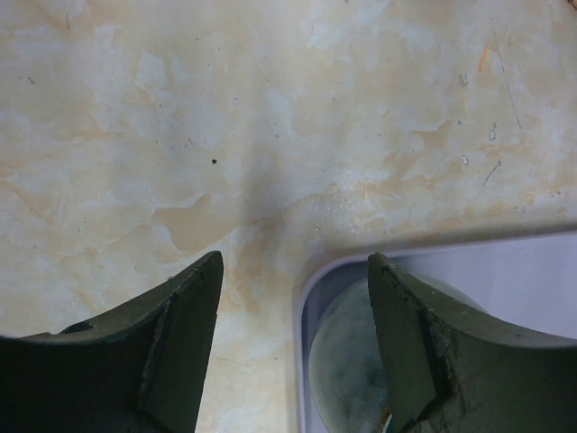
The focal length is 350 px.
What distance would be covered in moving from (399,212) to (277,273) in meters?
0.082

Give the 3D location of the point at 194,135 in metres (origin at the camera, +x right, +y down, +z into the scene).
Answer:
(-0.051, -0.042, 0.181)

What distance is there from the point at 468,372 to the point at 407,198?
0.521ft

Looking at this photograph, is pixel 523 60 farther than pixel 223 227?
Yes

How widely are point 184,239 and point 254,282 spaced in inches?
1.81

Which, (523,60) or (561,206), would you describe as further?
(561,206)

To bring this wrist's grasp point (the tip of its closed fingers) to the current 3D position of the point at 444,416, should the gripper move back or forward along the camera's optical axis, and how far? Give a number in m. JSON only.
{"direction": "back", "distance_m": 0.074}

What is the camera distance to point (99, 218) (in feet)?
0.584

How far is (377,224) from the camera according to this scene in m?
0.211

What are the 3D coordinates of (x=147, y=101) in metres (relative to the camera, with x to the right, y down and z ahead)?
(-0.073, -0.057, 0.174)

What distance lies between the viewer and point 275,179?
194 millimetres

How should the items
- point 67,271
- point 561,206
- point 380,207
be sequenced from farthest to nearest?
1. point 561,206
2. point 380,207
3. point 67,271

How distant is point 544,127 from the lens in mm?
225

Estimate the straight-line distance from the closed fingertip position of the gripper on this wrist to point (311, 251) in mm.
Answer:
56

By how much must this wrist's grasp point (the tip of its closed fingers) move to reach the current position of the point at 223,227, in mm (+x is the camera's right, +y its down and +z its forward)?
(-39, -13, 43)

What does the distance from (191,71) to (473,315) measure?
0.537 feet

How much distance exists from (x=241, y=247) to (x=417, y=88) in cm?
13.6

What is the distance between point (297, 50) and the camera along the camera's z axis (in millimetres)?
185

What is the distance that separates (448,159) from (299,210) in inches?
3.84

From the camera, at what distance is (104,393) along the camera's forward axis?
0.061 metres

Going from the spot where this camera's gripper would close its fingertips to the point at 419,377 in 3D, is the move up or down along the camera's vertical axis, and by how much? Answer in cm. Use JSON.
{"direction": "down", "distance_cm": 2.1}

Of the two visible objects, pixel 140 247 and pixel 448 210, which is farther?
pixel 448 210

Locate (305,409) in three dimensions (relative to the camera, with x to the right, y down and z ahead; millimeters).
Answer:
(8, 120, 218)

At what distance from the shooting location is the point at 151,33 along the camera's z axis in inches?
6.68

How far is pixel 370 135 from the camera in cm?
20.1

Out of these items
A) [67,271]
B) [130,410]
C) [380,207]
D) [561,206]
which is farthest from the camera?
[561,206]

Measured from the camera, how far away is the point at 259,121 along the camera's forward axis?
18.7cm
